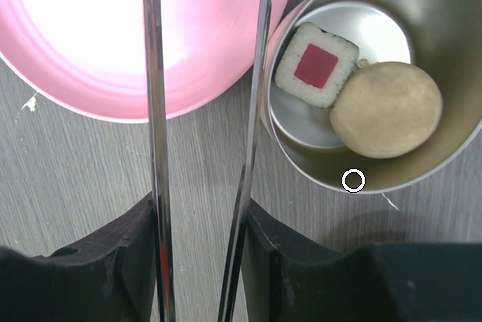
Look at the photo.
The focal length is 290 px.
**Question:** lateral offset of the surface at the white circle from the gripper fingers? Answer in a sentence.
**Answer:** Relative to the jaws, the side-to-side position of the surface at the white circle is 9.1 centimetres to the right.

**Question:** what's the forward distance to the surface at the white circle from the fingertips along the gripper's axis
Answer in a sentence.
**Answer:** The fingertips would draw even with the surface at the white circle after a forward move of 2.0 centimetres.

